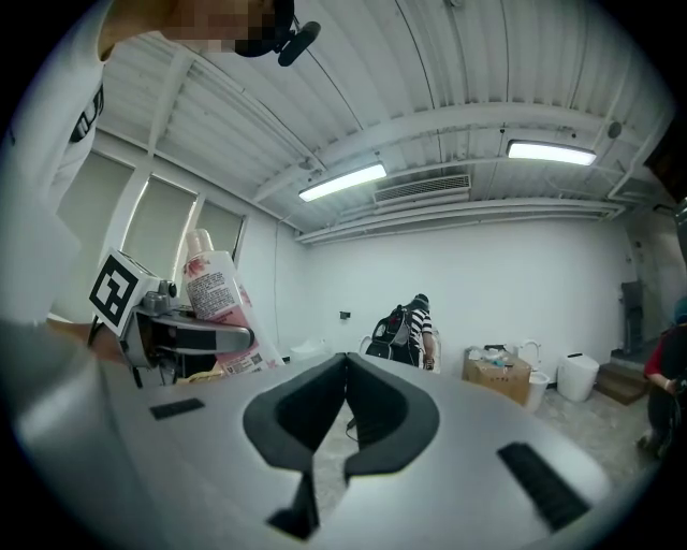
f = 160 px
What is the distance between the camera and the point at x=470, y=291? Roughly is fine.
2.1 meters
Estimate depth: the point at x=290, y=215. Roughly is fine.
2.9 meters
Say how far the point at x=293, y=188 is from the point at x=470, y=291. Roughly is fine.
3.2 meters
